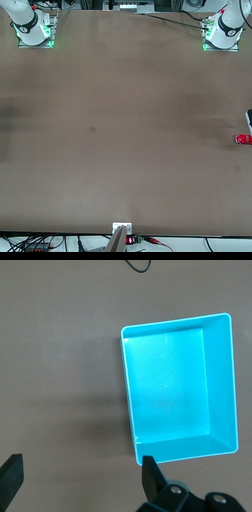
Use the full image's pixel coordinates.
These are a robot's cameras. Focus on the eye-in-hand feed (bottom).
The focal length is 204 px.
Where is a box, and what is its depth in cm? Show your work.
Pixel: (222, 386)
Opposite edges: (174, 320), (191, 458)
Apparent size = √((191 − 174)² + (458 − 320)²) = 139 px
Real size ≈ 32.1 cm
Distance = focal length × real size ÷ apparent size = 204 × 32.1 ÷ 139 = 47.1 cm
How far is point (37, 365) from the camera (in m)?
0.546
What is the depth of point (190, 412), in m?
0.559
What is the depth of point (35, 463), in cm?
57.5
